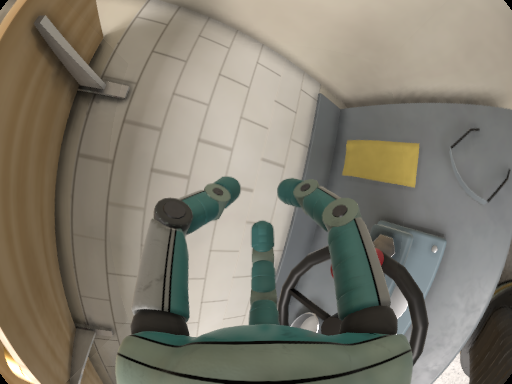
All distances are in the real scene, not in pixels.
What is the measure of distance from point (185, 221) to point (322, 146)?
51.2 cm

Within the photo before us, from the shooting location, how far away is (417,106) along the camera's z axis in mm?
325

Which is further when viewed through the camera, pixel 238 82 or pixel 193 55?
pixel 238 82

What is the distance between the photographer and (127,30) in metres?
0.21

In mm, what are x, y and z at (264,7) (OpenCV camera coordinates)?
(17, -363, 246)

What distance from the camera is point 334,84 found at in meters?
0.47

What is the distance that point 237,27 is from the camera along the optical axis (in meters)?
0.32

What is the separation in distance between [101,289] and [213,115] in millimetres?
441

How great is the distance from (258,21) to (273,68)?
5.13 inches

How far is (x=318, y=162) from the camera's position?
1.686 ft

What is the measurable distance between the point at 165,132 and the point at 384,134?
1.714 ft

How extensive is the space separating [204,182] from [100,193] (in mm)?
207

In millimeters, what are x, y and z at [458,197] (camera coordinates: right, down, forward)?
(429, 12, 234)

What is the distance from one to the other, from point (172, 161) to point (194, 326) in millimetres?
427

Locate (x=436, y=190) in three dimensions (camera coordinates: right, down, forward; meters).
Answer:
(0.400, -0.003, 0.283)

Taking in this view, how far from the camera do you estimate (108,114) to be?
0.793 feet

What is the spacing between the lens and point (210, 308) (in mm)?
420

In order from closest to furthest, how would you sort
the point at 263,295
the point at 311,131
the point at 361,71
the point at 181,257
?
the point at 181,257 < the point at 263,295 < the point at 361,71 < the point at 311,131

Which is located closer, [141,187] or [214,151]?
[141,187]

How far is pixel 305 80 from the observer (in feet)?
1.51

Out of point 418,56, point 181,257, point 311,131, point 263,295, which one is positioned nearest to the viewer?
point 181,257

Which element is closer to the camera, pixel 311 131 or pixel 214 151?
pixel 214 151

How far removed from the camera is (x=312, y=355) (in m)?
0.02
